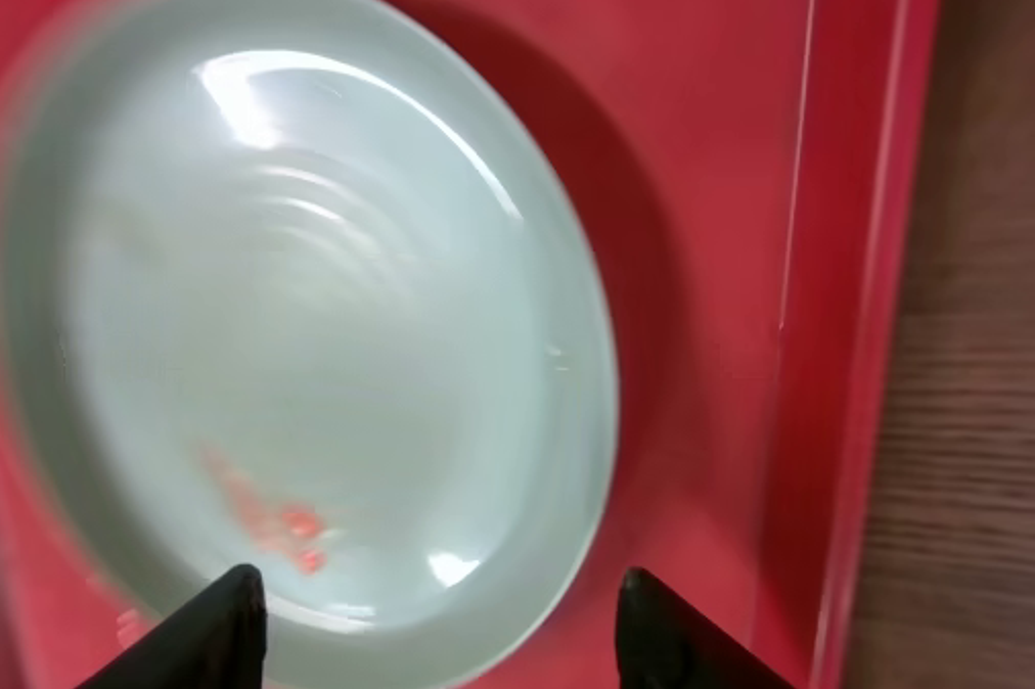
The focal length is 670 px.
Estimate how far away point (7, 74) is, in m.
0.194
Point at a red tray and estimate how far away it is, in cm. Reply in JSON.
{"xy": [716, 105], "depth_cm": 12.6}
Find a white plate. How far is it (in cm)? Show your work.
Position in the image: (297, 319)
Edge pixels: (86, 36), (523, 636)
Size in the image = sqrt((523 - 86)**2 + (636 - 36)**2) = 742 px
True size ~ 18.8 cm
Depth = focal length * true size / size in the image = 670 * 18.8 / 742 = 17.0 cm
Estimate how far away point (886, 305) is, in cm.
11.3
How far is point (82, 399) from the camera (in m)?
0.215
